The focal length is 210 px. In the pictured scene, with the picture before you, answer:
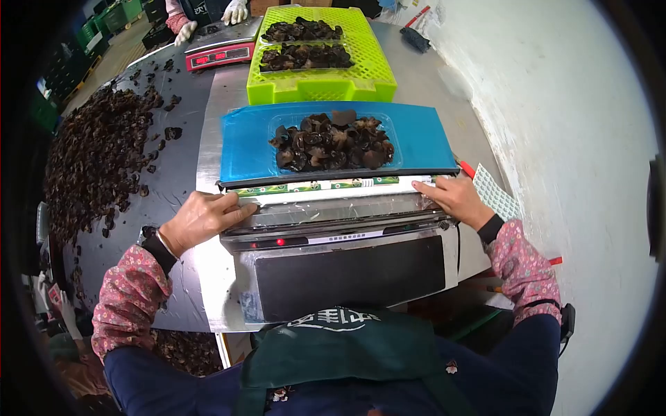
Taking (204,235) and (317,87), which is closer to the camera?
(204,235)

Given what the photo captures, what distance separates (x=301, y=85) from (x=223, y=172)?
0.859ft

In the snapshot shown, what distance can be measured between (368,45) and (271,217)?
0.55 metres

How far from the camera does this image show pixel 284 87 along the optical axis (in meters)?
0.41

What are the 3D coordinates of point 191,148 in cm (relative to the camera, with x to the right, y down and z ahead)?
(-44.4, -17.9, 51.2)

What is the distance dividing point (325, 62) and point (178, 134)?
514 millimetres

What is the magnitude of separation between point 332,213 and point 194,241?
0.748 ft

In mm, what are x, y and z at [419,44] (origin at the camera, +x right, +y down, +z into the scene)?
(389, -796, 753)

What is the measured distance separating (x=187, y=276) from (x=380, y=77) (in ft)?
2.31

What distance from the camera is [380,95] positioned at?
0.47m

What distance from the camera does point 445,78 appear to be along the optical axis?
72.8 cm

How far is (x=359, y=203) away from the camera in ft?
1.21

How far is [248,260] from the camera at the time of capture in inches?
14.80

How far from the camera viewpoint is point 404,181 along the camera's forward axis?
1.281ft

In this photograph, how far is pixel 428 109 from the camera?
449mm

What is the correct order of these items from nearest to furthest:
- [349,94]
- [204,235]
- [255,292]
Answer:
1. [204,235]
2. [255,292]
3. [349,94]

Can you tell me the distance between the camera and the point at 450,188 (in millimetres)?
349

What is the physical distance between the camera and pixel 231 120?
37.4 cm

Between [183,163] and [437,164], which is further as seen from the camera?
[183,163]

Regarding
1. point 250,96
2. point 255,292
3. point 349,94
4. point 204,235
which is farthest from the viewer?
point 349,94

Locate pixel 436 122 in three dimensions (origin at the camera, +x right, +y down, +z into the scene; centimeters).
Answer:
(23.4, -20.7, 44.5)

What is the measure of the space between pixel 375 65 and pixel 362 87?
0.11 m
